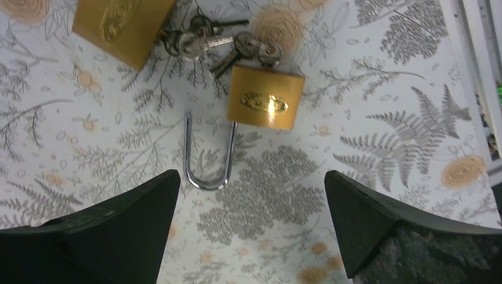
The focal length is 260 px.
* **camera-to-brass padlock seen at (266, 90) distance:** 19.9 centimeters
* **the key seen at (244, 50) distance along gripper axis:** 9.7 centimeters
* **the brass padlock seen at (266, 90) L/R of the gripper:** right
